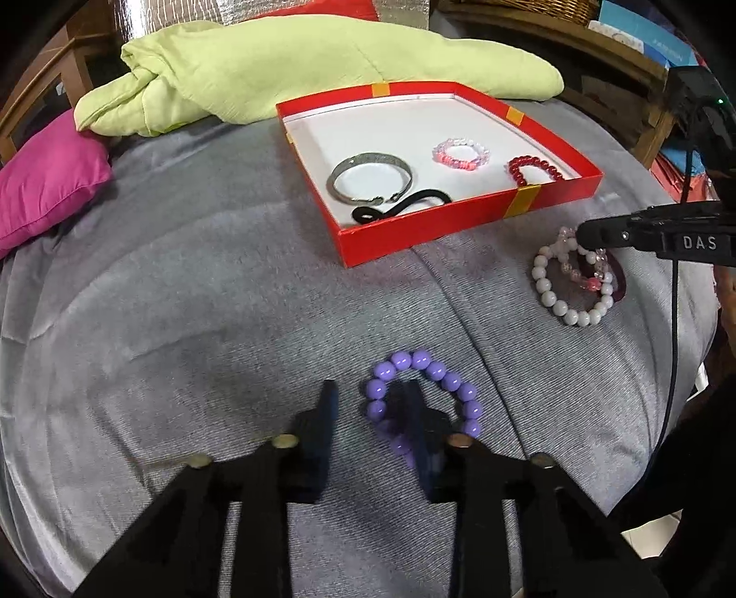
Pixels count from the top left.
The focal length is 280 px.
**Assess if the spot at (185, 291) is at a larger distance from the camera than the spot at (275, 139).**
No

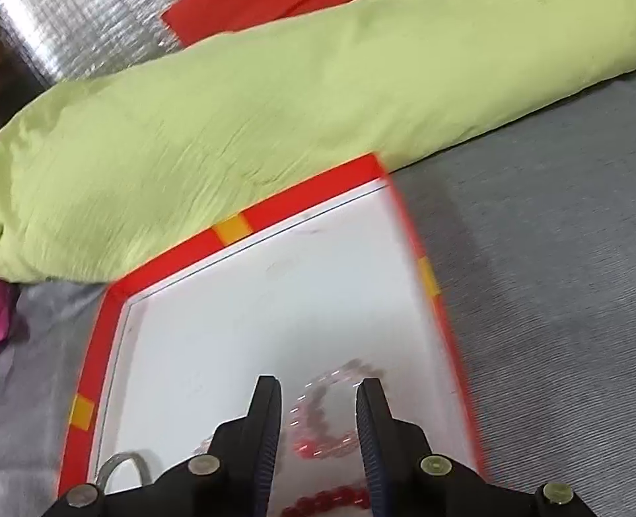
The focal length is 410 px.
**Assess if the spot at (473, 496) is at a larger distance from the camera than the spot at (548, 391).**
No

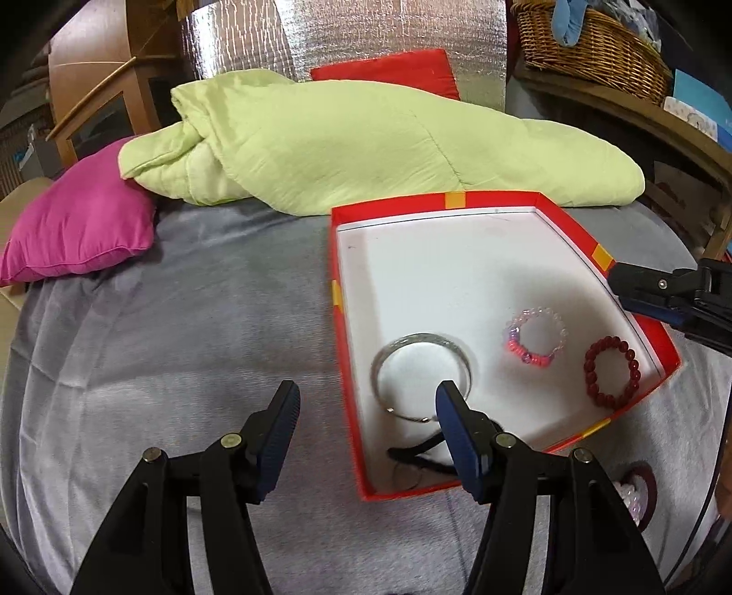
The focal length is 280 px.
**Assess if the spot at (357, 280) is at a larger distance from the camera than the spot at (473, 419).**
Yes

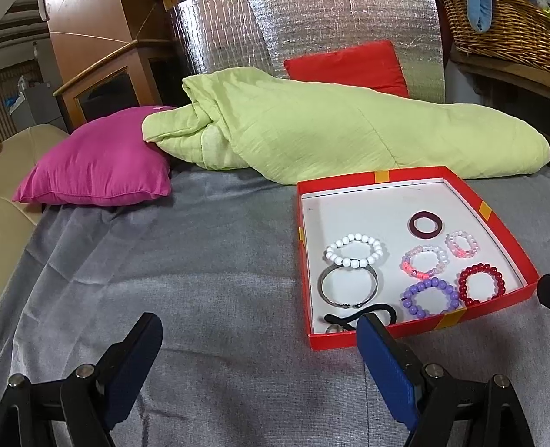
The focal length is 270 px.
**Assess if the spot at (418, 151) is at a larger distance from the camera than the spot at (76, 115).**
No

